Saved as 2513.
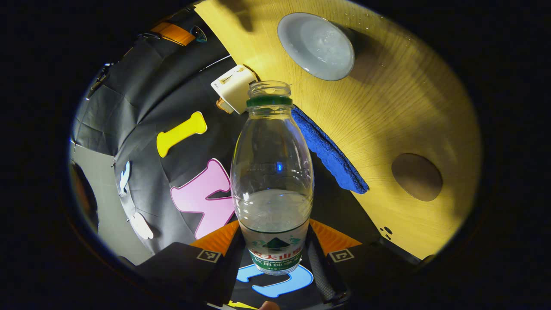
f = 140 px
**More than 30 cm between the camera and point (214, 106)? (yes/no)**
yes

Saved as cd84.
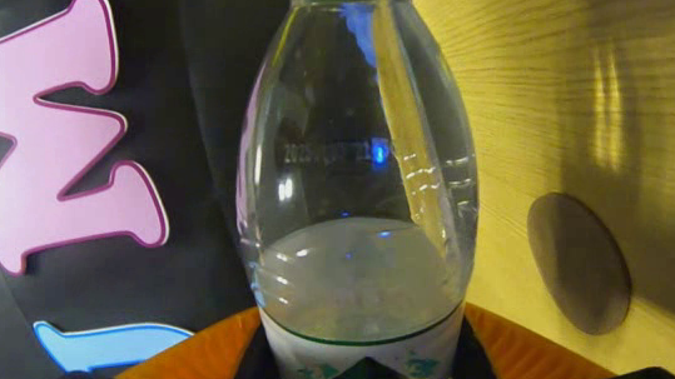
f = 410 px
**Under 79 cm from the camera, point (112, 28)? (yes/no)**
yes

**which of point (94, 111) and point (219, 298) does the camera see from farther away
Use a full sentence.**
Out of point (94, 111) and point (219, 298), the one further from the camera is point (219, 298).

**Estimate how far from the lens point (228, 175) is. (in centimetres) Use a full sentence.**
The camera is separated from point (228, 175) by 45.6 cm.

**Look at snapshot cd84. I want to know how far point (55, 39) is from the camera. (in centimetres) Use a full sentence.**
Point (55, 39) appears at a camera distance of 36.6 cm.

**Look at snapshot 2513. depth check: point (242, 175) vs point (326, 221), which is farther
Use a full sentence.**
Comparing how far point (242, 175) and point (326, 221) are from the camera, the farther is point (326, 221).

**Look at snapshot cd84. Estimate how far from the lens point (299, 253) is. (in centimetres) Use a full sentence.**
Point (299, 253) lies at roughly 9.1 cm from the camera.

